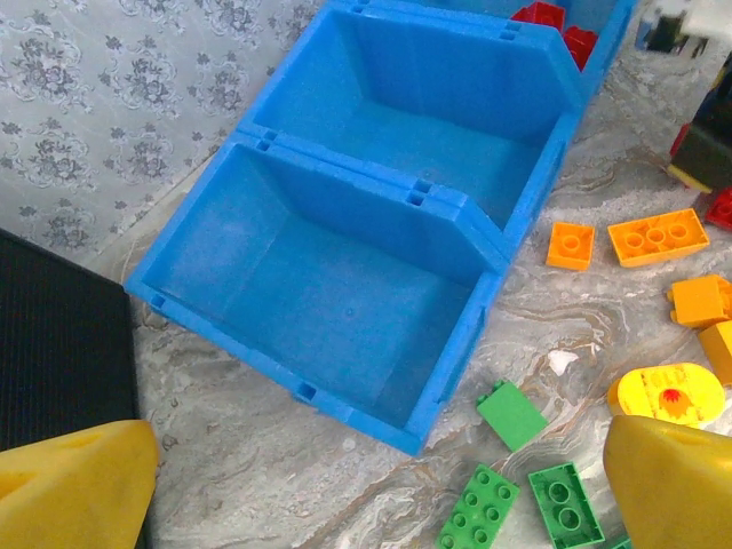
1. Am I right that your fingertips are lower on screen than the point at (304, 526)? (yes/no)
no
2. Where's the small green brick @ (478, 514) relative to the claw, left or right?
right
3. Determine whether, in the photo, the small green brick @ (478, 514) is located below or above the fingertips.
below
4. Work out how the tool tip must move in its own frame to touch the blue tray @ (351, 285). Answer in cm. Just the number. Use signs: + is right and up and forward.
[-2.3, -11.4, 29.8]
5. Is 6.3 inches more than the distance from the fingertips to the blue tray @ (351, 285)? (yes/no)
no
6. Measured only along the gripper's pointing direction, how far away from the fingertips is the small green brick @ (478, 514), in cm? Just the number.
13.7
